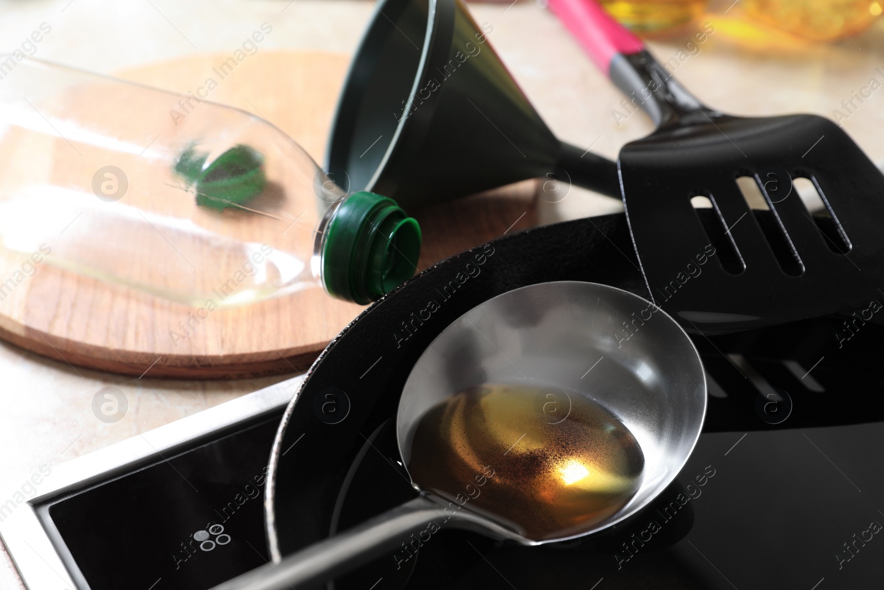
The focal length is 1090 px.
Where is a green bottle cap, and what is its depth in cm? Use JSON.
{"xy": [369, 247], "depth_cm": 33.4}
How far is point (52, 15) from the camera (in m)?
0.538
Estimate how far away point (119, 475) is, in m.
0.311
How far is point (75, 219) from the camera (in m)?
0.399
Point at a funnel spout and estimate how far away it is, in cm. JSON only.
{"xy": [590, 170], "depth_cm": 40.5}
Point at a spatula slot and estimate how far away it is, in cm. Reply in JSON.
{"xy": [771, 226], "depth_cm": 36.5}
